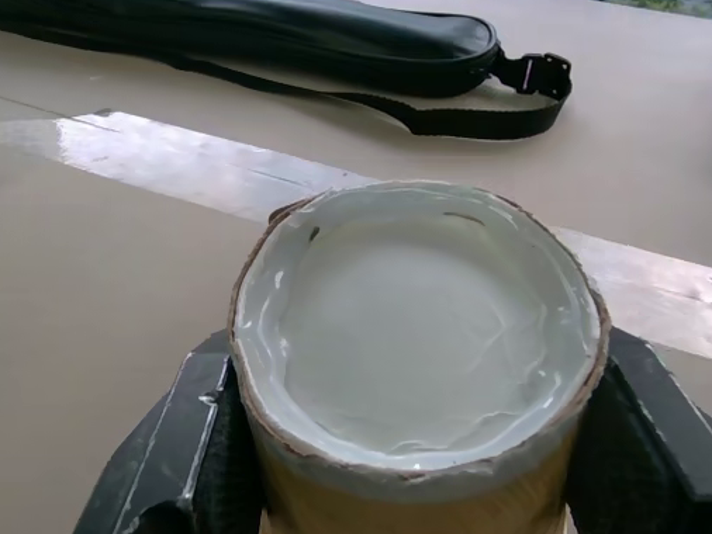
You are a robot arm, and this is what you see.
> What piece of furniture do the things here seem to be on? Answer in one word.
Table
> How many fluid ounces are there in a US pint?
There are 16 US fluid ounces in a US pint.
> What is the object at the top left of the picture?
It is a long black case or pouch with a strap and a buckle.
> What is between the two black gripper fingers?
A tan paper cup
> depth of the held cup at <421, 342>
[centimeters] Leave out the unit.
7.7
